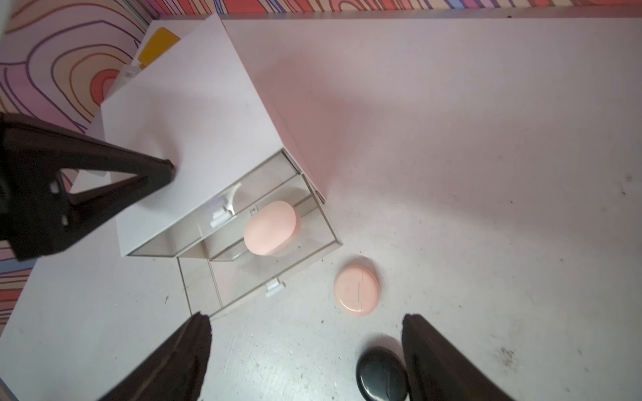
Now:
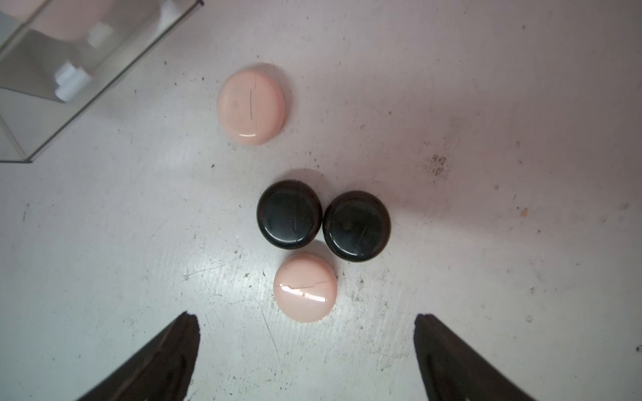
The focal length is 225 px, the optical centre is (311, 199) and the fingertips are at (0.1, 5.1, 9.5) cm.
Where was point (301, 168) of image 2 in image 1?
[388, 336]
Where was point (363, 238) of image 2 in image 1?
out of view
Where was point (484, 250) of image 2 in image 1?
out of view
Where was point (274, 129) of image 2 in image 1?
[372, 307]
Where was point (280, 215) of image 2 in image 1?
[376, 379]
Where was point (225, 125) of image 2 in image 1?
[338, 299]
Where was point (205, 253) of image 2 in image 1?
[308, 393]
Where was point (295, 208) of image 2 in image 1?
[389, 377]
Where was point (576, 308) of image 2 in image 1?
out of view
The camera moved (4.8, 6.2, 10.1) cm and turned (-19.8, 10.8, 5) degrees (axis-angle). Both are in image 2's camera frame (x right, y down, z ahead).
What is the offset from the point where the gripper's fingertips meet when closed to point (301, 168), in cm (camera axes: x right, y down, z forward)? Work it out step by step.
In image 1: (388, 336)
Lens distortion: small, but non-square pixels can throw off triangulation
Depth: about 17.6 cm
Right of the camera = (x - centre x) * depth / focal length = (301 - 311) * 17.6 / 225 = -0.8 cm
Down from the camera = (y - centre y) * depth / focal length = (168 - 199) * 17.6 / 225 = -2.4 cm
From the fingertips = (right, down, depth) - fingertips = (-0.8, -2.4, 17.6) - (0.1, 5.1, 9.5) = (-0.9, -7.5, 8.1) cm
Is that point where the fingertips would close? no
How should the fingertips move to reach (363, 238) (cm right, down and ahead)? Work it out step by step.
In image 1: out of view, so can't triangulate
Depth: about 15.7 cm
Right of the camera: about 3.7 cm
Down from the camera: about 2.5 cm
From the fingertips = (right, down, depth) - fingertips = (3.7, 2.5, 15.7) - (0.1, 5.1, 9.5) = (3.6, -2.6, 6.2) cm
Is that point where the fingertips would close? no
